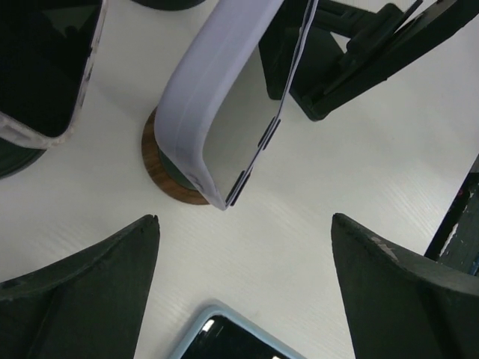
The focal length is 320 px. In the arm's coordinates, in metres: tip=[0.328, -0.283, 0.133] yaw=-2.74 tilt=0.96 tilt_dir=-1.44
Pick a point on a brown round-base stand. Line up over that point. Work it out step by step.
Brown round-base stand: pixel (188, 196)
Going straight down, the gripper lands at: (192, 207)
Offset right in the picture ≈ -0.004 m
Offset up in the picture ≈ 0.008 m
Picture right, in the arm's axes = (cos(yaw), sin(yaw)) = (cos(-2.74), sin(-2.74)) = (-0.920, -0.391)
Picture up, in the arm's axes = (-sin(yaw), cos(yaw)) = (0.391, -0.920)
Move = offset right * picture right + offset up * picture up = -0.004 * (-0.920, -0.391) + 0.008 * (0.391, -0.920) = (0.007, -0.006) m
Goal = tip + move = (0.328, -0.283) + (0.007, -0.006) = (0.335, -0.289) m
Distance to move = sqrt(0.007^2 + (-0.006)^2) = 0.009 m
Lined up before the move (within 0.02 m)? 0.009 < 0.02, so yes
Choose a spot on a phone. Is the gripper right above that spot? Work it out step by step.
Phone: pixel (222, 336)
Going straight down, the gripper lands at: (192, 207)
Offset right in the picture ≈ 0.023 m
Offset up in the picture ≈ -0.107 m
Picture right, in the arm's axes = (cos(yaw), sin(yaw)) = (cos(-2.74), sin(-2.74)) = (-0.920, -0.391)
Picture up, in the arm's axes = (-sin(yaw), cos(yaw)) = (0.391, -0.920)
Move = offset right * picture right + offset up * picture up = 0.023 * (-0.920, -0.391) + (-0.107) * (0.391, -0.920) = (-0.063, 0.089) m
Goal = tip + move = (0.328, -0.283) + (-0.063, 0.089) = (0.265, -0.194) m
Distance to move = sqrt((-0.063)^2 + 0.089^2) = 0.109 m
Lined up (within 0.02 m)? 0.109 >= 0.02, so no
